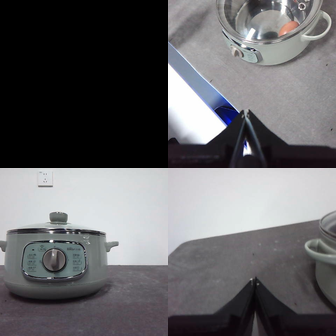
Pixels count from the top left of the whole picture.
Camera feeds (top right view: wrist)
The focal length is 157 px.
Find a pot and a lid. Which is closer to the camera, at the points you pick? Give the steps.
Pot: pixel (271, 49), depth ≈ 34.0 cm
Lid: pixel (269, 14), depth ≈ 46.1 cm
Compare the depths: 34.0 < 46.1
Closer: pot
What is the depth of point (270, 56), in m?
0.36
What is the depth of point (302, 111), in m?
0.40
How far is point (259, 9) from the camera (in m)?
0.47
